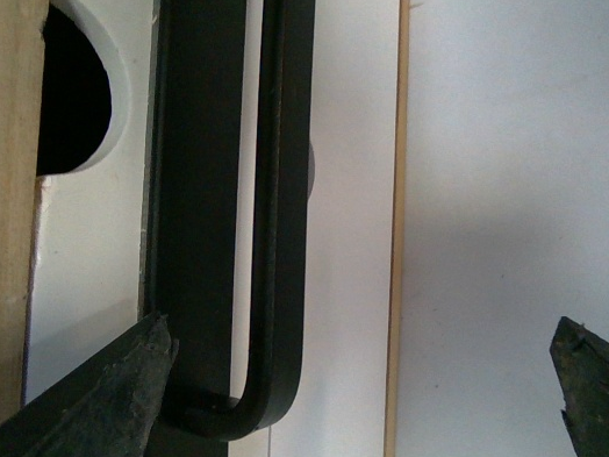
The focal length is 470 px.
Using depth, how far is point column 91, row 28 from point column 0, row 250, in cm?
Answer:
~5.3 centimetres.
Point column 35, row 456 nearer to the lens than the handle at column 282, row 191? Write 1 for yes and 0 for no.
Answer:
1
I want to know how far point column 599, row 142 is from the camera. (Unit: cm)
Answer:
~20.7 centimetres.
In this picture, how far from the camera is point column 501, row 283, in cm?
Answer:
~22.6 centimetres.
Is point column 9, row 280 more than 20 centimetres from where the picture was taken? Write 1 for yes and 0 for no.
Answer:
0
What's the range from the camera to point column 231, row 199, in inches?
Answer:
~4.9 inches.
